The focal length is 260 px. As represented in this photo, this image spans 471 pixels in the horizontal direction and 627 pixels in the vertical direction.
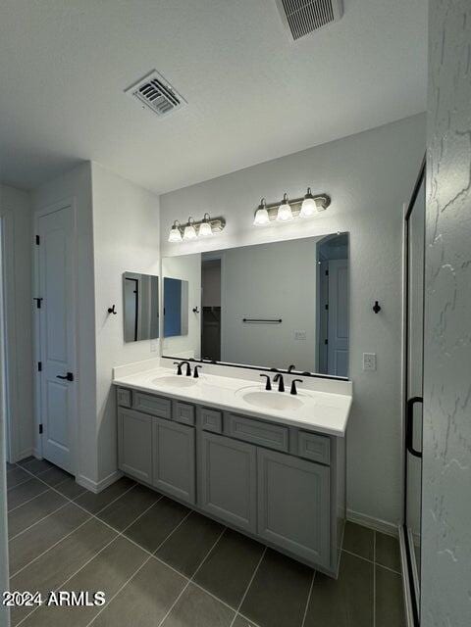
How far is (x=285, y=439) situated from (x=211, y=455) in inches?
21.6

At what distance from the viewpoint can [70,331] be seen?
223cm

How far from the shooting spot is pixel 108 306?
2188 millimetres

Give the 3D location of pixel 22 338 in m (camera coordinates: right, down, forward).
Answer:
(-2.07, 0.24, 2.56)

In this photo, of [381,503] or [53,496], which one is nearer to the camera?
[381,503]

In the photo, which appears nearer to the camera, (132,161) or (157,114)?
(157,114)

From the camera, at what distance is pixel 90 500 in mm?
2002

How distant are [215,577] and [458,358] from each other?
70.0 inches

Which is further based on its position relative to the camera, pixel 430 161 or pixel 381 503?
pixel 381 503

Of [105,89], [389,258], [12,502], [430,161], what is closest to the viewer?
[430,161]

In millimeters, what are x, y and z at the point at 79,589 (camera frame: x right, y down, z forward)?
(-800, 1422, 1356)

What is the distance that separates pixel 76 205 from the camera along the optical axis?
7.09 ft

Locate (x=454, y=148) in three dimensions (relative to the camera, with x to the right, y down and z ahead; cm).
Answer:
(29, -22, 35)

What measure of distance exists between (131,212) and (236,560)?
2672 mm

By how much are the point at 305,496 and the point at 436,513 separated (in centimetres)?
117

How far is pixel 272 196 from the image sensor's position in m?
2.06

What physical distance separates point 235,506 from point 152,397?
91 centimetres

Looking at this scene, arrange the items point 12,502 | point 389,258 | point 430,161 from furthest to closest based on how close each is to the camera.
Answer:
point 12,502
point 389,258
point 430,161

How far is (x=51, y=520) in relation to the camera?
180cm

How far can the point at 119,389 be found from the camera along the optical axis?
7.21ft

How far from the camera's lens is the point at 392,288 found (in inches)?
65.4

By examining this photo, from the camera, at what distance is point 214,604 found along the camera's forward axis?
1290 millimetres

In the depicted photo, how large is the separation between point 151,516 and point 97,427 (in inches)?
30.3
